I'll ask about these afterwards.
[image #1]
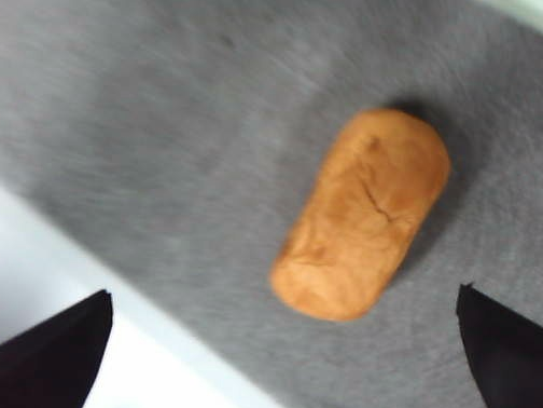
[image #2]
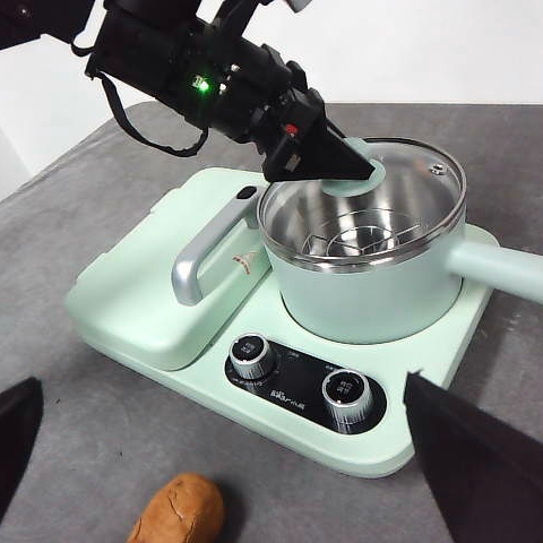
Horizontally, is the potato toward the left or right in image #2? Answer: left
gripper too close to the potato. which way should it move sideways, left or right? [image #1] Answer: left
